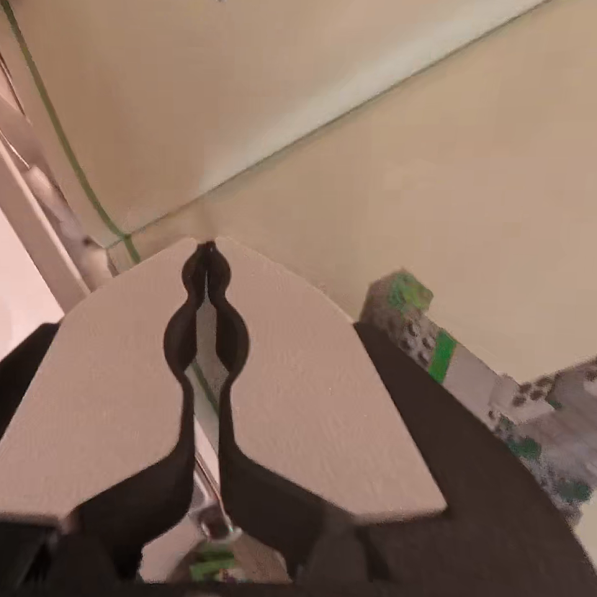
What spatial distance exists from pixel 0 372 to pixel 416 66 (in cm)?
10.8

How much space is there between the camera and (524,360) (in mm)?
145

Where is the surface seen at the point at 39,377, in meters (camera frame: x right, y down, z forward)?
(-0.044, 0.013, 0.078)

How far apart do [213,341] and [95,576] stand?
8.9cm

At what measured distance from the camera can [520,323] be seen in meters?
0.142

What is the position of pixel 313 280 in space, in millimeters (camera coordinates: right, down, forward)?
(3, -5, 138)

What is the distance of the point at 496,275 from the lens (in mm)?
138

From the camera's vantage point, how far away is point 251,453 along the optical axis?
0.236ft

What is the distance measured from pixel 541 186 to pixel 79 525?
123mm

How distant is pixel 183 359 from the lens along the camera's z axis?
99mm

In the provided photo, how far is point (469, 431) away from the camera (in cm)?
8.1

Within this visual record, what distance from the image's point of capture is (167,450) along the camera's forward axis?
2.75 inches

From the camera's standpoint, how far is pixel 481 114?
12.2 cm

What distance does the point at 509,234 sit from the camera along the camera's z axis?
0.135 m

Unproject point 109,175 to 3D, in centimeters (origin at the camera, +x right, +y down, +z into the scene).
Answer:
(-5.3, -3.4, 12.9)
